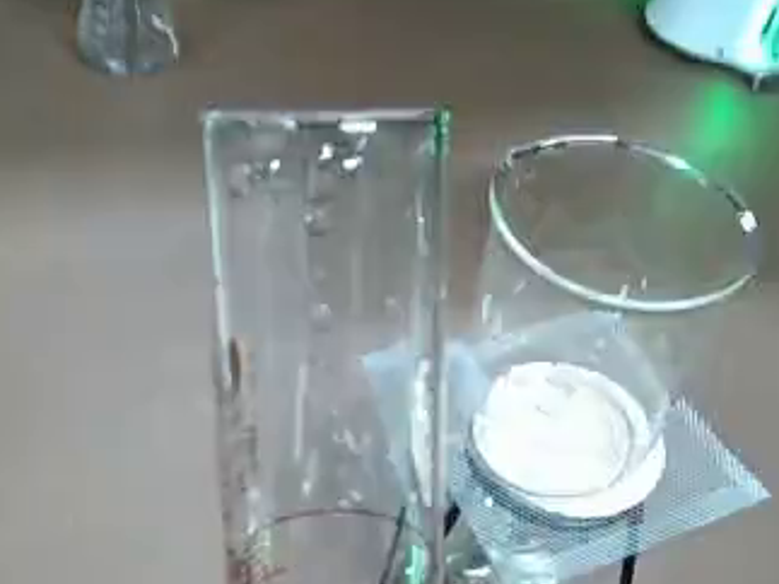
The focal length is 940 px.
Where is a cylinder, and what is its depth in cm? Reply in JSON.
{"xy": [324, 201], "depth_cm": 11.1}
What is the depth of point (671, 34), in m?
0.91
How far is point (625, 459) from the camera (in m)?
0.39
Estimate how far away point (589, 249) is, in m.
0.36
